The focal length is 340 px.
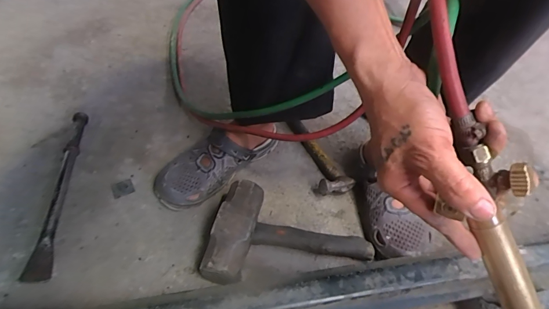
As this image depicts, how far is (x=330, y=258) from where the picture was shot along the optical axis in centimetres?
53.8

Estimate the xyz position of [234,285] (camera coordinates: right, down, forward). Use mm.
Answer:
(-52, 171, 440)

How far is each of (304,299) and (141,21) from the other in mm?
950

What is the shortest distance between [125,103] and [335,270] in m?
0.599

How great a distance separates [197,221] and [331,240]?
0.751 ft

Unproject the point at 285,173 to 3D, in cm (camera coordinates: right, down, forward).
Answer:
(2.2, 3.8, 64.9)

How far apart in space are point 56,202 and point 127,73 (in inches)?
15.88

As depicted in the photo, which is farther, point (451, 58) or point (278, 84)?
point (278, 84)

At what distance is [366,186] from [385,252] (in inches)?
4.58

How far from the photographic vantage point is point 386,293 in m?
0.439

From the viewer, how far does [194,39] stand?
0.969 meters

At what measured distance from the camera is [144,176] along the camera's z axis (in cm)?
63.4

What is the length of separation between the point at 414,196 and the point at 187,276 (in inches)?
15.11

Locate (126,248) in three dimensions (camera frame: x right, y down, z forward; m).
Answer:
(-0.236, 0.149, 0.535)

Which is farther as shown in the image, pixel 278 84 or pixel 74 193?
pixel 74 193

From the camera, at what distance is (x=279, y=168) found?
66.0cm

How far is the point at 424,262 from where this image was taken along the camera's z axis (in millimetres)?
462

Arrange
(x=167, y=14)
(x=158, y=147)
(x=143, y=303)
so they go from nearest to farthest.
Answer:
(x=143, y=303) < (x=158, y=147) < (x=167, y=14)

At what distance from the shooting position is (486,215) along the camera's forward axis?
0.761ft

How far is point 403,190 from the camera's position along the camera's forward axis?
0.869ft

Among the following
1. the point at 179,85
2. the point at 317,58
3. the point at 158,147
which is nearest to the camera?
the point at 317,58

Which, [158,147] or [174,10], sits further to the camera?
[174,10]

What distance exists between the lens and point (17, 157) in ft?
2.096
